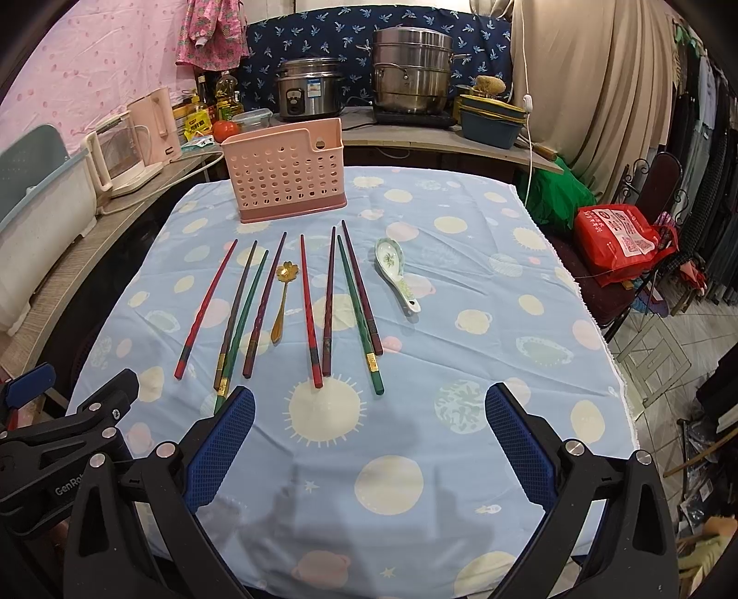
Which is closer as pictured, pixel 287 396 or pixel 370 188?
pixel 287 396

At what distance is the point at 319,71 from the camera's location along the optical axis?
29.43 inches

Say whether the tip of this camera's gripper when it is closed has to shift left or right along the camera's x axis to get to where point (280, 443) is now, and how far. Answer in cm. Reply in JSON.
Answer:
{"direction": "left", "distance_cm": 7.6}

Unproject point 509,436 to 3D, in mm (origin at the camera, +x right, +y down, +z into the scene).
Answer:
(49, 45, 86)

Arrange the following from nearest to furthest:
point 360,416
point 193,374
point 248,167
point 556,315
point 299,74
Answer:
point 360,416 → point 193,374 → point 556,315 → point 248,167 → point 299,74

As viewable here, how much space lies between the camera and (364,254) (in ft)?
1.209

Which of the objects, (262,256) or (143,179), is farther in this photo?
(143,179)

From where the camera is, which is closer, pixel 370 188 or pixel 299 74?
pixel 370 188

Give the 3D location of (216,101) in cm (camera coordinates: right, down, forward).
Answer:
(-63.5, -85.7, 80.8)

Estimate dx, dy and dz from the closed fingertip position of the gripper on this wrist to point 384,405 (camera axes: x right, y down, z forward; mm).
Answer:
(10, 45, 105)

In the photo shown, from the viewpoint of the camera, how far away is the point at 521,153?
2.346 ft

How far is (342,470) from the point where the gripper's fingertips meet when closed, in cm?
11.3

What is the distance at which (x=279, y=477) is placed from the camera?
0.189 meters

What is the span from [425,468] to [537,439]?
0.498 ft

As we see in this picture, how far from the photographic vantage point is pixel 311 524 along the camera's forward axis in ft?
0.541

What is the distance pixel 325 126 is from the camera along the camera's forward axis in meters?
0.398

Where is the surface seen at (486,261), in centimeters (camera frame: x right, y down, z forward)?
(15.5, -6.6, 36.0)

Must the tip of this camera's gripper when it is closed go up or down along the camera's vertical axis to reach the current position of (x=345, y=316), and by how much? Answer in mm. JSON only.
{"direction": "up", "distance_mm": 30}

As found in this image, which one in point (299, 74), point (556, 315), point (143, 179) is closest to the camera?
point (556, 315)

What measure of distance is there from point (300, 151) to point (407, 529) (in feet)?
1.528

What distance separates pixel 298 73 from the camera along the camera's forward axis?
2.401 feet

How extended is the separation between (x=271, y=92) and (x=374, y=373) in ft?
4.635

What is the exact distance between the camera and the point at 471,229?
1.355 ft

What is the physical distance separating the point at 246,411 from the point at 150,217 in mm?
799

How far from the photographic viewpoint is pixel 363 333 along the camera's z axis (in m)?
0.280

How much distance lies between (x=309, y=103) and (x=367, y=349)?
0.980 m

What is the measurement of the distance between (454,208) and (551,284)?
217 millimetres
